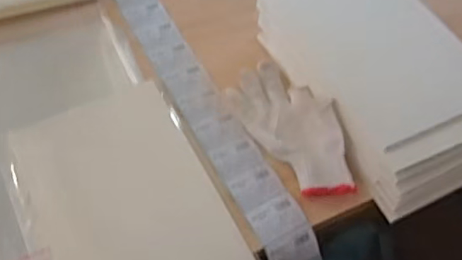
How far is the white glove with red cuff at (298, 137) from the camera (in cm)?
60.1
